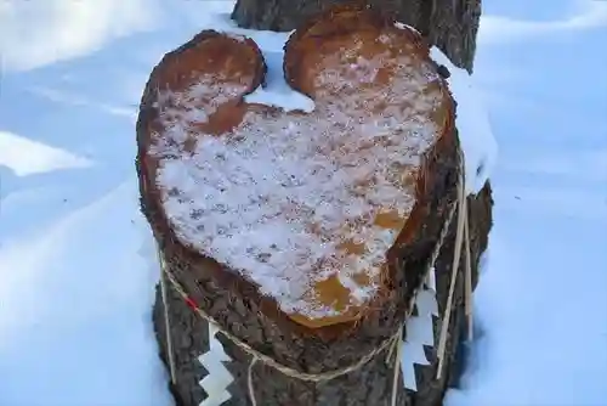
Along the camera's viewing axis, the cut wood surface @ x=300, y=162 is 2.09 m out.
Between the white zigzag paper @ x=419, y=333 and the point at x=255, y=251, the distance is 0.34 m.
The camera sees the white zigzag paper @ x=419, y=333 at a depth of 2.24 m.
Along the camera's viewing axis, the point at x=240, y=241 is 2.04 m out.
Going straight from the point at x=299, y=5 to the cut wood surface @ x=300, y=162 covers 0.29 m.
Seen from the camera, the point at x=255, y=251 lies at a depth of 2.03 m.
